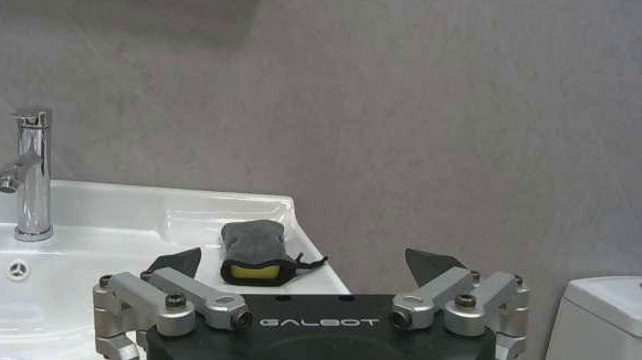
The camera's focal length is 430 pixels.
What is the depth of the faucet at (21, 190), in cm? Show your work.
Real span ≈ 19.2 cm
Opposite edges: (21, 109), (22, 240)
Apparent span = √((22 - 21)² + (240 - 109)²) = 131 px
Distance = focal length × real span / apparent span = 430 × 19.2 / 131 = 63.0 cm
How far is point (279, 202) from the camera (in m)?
0.762
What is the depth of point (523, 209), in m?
0.929
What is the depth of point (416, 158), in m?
0.845
